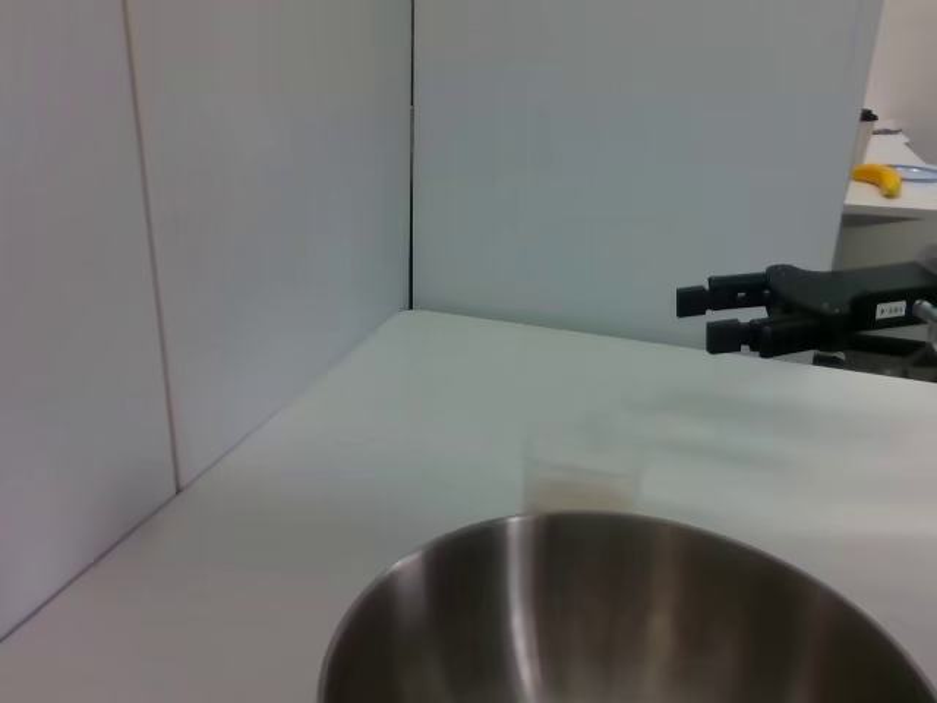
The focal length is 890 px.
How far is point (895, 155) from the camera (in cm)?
205.1
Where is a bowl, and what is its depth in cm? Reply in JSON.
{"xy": [558, 607], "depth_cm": 40.5}
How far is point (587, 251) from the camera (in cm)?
84.9
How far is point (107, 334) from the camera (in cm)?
49.3
